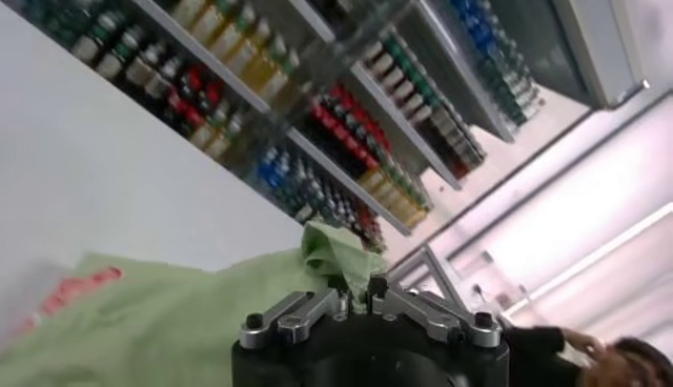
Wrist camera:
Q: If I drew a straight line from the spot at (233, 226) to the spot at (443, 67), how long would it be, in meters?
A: 1.59 metres
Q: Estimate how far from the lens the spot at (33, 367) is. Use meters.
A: 0.21 metres
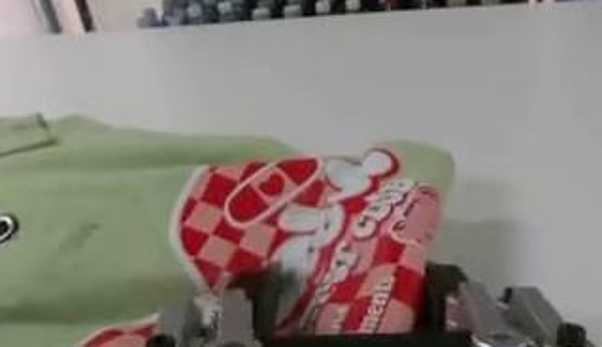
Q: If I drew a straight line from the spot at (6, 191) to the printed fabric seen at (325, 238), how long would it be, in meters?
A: 0.17 metres
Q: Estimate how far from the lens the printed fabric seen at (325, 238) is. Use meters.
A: 0.25 metres
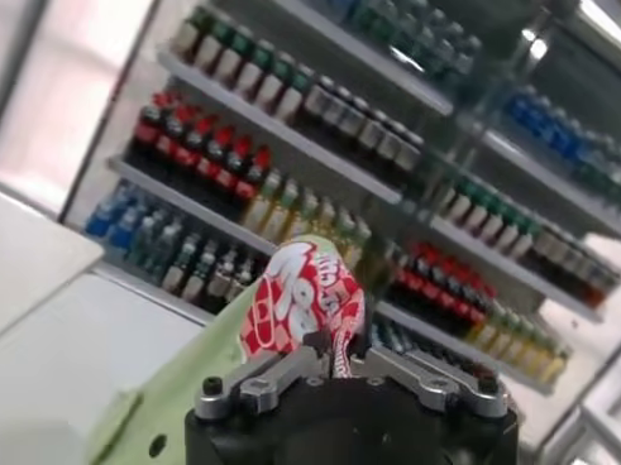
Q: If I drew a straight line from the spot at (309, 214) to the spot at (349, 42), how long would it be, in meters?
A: 0.56 metres
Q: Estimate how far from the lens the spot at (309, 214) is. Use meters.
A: 1.43 metres
